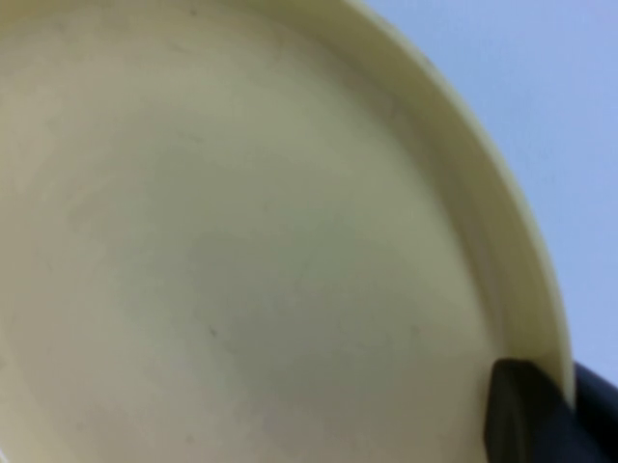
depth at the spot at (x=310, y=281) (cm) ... 14.0
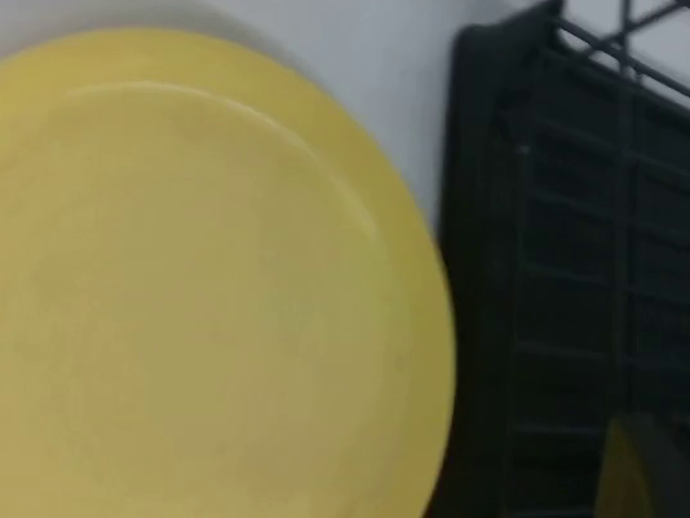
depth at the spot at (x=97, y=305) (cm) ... 23.7
